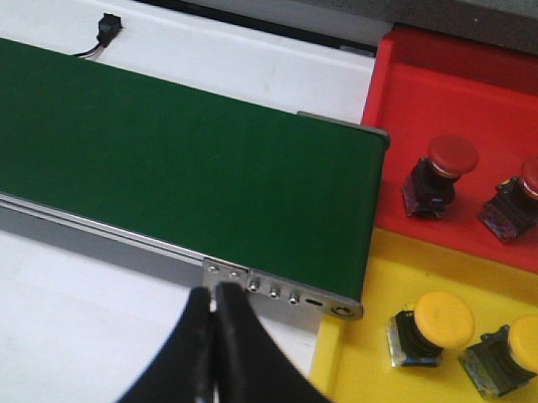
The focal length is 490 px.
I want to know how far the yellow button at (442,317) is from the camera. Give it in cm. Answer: about 31.7 cm
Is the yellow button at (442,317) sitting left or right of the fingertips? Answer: right
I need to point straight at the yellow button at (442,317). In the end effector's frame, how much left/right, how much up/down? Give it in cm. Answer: right 14.1 cm; down 11.6 cm
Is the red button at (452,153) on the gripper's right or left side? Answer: right
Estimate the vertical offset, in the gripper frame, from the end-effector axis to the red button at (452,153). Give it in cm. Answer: down 3.7 cm
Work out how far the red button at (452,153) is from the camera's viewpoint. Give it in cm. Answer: about 38.3 cm
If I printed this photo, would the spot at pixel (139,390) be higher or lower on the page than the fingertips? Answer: lower
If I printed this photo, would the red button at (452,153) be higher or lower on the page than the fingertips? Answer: higher
